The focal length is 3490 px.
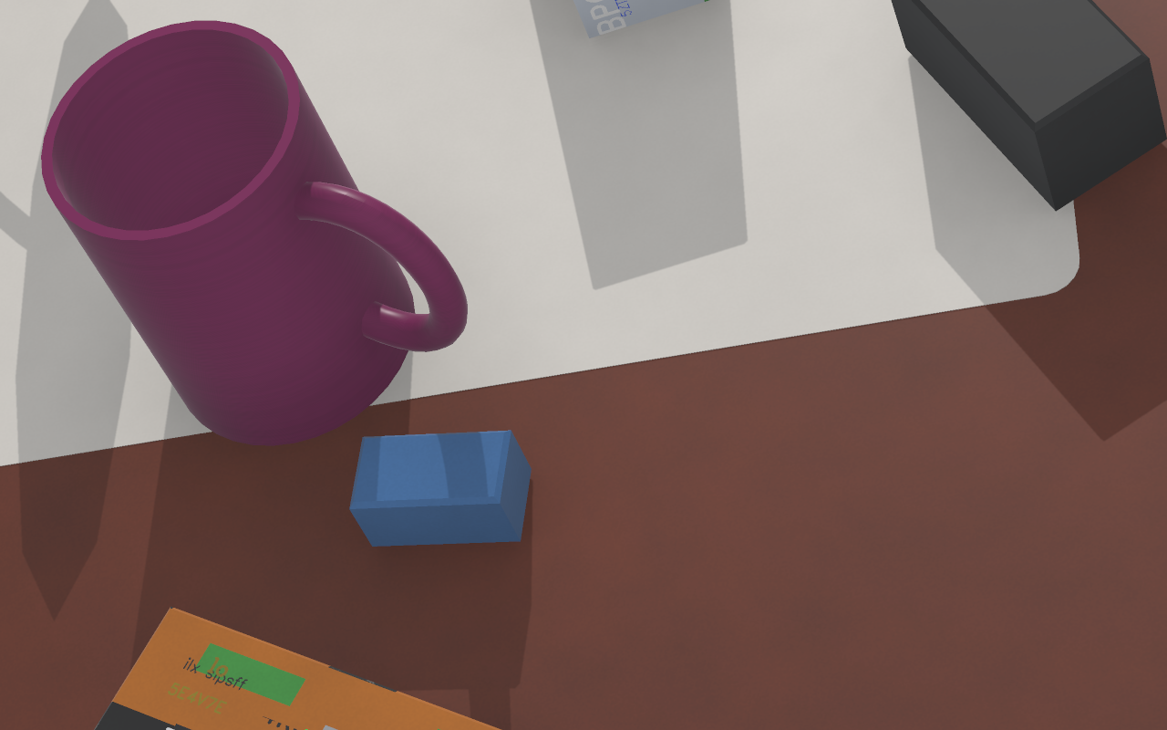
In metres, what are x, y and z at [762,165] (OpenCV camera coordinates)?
(0.049, -0.054, 0.952)

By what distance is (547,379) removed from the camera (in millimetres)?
932

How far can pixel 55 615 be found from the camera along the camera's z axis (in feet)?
3.06

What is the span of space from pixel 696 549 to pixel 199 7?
261 millimetres

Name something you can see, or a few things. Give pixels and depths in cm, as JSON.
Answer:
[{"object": "mug", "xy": [259, 267], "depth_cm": 88.5}]

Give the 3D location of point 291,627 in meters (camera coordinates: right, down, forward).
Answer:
(-0.076, 0.068, 0.909)

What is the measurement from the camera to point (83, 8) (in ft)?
3.47

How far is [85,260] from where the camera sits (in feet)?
3.28

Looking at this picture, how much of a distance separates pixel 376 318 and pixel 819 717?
165mm

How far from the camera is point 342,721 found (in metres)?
0.80

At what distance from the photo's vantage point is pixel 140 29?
41.14 inches

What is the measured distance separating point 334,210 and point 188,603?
4.73 inches

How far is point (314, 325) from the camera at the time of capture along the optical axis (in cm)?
91.0

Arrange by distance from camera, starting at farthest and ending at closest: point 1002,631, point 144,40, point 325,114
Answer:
point 325,114, point 144,40, point 1002,631

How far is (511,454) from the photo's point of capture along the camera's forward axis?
89.9 cm

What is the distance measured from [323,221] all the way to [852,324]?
0.469 ft

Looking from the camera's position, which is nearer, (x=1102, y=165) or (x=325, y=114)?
(x=1102, y=165)

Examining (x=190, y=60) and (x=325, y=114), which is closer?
(x=190, y=60)
